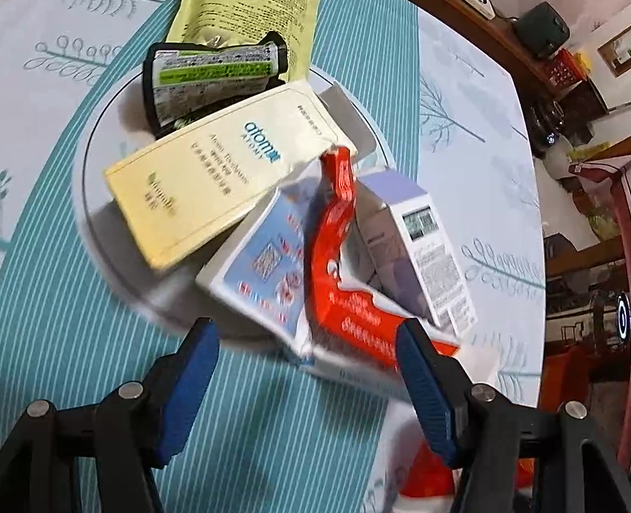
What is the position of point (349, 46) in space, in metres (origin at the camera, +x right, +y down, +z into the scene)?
(0.029, -0.174, 0.243)

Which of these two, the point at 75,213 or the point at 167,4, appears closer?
the point at 75,213

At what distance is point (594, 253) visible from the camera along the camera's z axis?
33.15 inches

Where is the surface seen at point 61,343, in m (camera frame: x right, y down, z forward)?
(-0.118, 0.043, 0.123)

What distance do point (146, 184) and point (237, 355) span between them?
90mm

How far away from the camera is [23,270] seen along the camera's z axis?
121 millimetres

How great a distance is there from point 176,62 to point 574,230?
2310mm

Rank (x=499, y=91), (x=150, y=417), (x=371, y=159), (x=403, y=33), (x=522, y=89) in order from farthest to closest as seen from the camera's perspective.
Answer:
(x=522, y=89), (x=499, y=91), (x=403, y=33), (x=371, y=159), (x=150, y=417)

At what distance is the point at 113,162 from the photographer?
0.15 meters

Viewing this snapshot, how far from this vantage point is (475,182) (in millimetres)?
262

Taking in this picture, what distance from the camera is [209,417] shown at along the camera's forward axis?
14.5 centimetres

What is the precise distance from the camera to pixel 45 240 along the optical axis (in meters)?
0.13

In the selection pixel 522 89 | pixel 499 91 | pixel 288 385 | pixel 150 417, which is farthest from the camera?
pixel 522 89

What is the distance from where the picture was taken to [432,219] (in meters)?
0.18

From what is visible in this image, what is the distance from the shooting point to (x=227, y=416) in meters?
0.15

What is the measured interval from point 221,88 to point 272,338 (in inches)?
5.17

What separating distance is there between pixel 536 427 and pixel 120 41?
0.28 metres

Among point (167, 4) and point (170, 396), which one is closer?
point (170, 396)

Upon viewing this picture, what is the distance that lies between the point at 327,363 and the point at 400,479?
4.10 inches

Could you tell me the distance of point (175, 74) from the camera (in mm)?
142

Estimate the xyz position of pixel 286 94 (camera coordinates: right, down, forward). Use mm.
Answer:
(-14, -80, 153)

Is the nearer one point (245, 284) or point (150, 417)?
point (150, 417)

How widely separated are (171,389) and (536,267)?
0.32 metres
